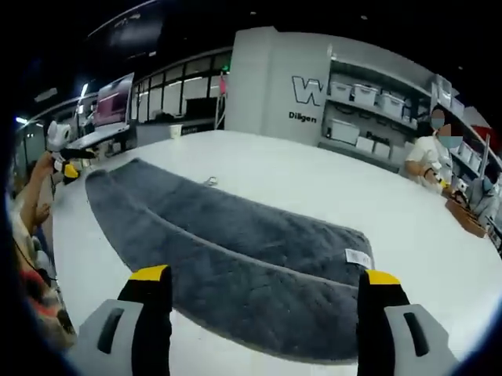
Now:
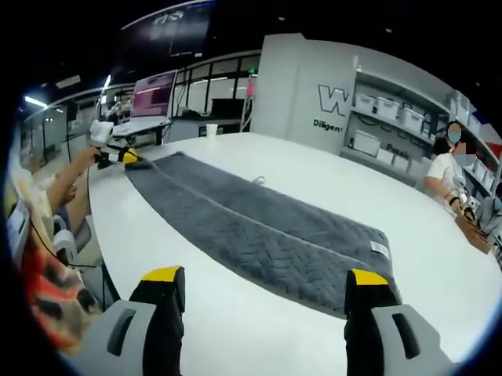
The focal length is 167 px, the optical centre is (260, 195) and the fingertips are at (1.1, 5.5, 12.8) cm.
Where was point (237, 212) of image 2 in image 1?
[174, 225]
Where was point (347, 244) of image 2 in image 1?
[311, 256]
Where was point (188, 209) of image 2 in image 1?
[127, 225]
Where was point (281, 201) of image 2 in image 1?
[230, 205]
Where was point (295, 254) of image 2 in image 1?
[232, 279]
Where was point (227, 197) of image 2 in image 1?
[169, 206]
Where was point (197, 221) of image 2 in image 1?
[132, 238]
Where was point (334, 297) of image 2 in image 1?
[281, 336]
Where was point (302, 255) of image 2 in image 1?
[242, 280]
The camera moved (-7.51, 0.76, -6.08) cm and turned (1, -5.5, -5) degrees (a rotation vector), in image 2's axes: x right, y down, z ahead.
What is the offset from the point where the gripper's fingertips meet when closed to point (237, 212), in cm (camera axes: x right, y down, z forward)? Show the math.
In image 1: (174, 225)
Lens distortion: too large to triangulate
Estimated depth ≈ 31.0 cm
Right of the camera = (x - centre x) × depth / focal length = (237 - 260) × 31.0 / 167 = -4.3 cm
Down from the camera = (y - centre y) × depth / focal length = (212 - 195) × 31.0 / 167 = 3.2 cm
From the fingertips = (right, down, depth) - fingertips = (-4.3, 3.2, 31.0) - (1.1, 5.5, 12.8) = (-5.4, -2.3, 18.2) cm
Would closing now pinch that exact spot? no
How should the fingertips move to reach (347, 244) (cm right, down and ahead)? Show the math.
In image 1: (311, 256)
Lens distortion: too large to triangulate
Estimated depth ≈ 26.2 cm
Right of the camera ≈ 15.7 cm
Down from the camera ≈ 8.8 cm
From the fingertips = (right, down, depth) - fingertips = (15.7, 8.8, 26.2) - (1.1, 5.5, 12.8) = (14.6, 3.3, 13.4) cm
Would closing now pinch that exact spot? no
